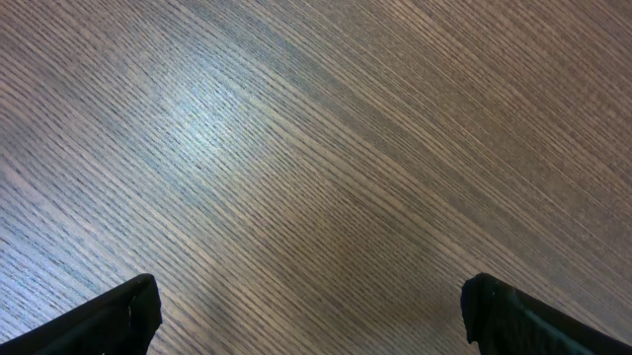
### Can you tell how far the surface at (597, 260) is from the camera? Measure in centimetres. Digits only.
16.9

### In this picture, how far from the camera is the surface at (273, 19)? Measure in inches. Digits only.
6.2

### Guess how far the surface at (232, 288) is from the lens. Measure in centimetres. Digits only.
14.6

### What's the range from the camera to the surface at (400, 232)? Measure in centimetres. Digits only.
15.7

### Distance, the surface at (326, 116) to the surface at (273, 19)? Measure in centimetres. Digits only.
5.5

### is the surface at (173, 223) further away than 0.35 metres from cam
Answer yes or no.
No.

